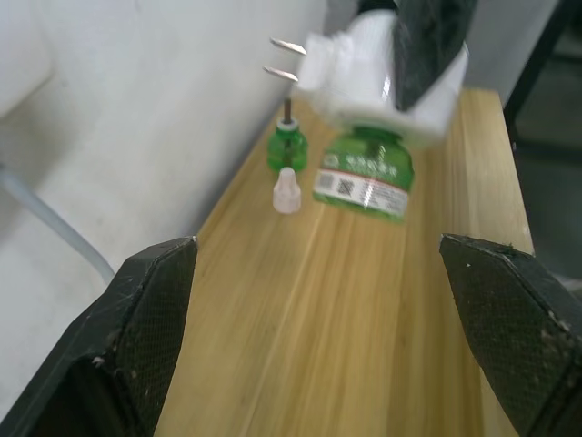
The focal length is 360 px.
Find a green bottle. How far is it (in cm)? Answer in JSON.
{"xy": [366, 172], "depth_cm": 13.7}
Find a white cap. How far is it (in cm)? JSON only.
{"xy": [285, 191], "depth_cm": 29.7}
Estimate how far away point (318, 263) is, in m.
0.277
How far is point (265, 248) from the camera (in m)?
0.286
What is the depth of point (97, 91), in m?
0.197
